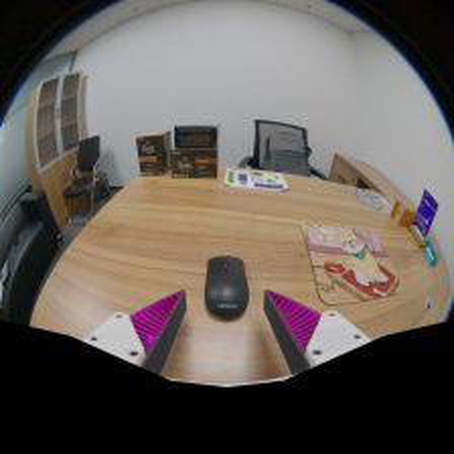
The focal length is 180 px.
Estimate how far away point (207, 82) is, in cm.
120.4
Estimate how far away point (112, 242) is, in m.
0.31
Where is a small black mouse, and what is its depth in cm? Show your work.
Position in the image: (225, 286)
Edge pixels: (205, 286), (246, 286)
Apparent size = 246 - 205 = 41 px
True size ≈ 5.4 cm
Depth = focal length × true size / apparent size = 180 × 5.4 / 41 = 23.7 cm
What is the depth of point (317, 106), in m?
1.22
